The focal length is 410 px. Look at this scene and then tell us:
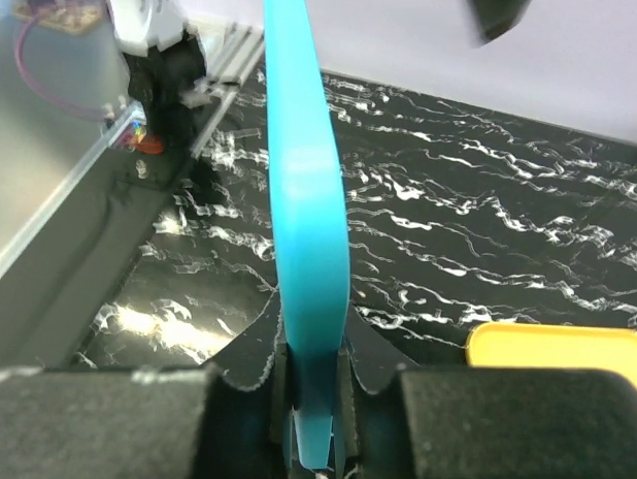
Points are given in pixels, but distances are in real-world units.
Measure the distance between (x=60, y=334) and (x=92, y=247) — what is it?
0.106 m

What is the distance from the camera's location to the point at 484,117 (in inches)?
26.34

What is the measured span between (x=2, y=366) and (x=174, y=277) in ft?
0.574

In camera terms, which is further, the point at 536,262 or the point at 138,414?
the point at 536,262

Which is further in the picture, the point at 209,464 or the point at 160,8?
the point at 160,8

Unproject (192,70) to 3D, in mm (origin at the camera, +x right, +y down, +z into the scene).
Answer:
(-150, -200, 480)

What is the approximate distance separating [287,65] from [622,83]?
2.565 ft

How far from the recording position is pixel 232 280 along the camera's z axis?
1.489 feet

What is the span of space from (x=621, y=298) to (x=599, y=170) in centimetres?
23.3

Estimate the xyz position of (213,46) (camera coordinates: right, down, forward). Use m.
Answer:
(-0.184, -0.339, 0.711)

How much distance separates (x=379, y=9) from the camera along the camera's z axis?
0.662m

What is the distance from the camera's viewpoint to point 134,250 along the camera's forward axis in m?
0.462

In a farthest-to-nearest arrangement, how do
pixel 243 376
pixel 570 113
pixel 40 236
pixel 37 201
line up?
1. pixel 570 113
2. pixel 37 201
3. pixel 40 236
4. pixel 243 376

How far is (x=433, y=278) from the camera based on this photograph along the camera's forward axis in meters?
0.479

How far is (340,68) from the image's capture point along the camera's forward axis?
72.4 cm

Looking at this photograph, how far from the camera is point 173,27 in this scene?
1.458 ft

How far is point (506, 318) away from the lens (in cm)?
45.6

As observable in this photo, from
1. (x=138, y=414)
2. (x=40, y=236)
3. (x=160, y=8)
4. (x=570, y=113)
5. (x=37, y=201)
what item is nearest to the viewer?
(x=138, y=414)

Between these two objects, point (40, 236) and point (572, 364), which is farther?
point (40, 236)

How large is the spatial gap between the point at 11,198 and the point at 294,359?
0.549 meters

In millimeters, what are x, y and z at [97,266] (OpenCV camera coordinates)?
(-245, 30, 444)

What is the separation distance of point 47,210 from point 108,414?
1.806 feet

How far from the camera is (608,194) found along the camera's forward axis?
591 mm
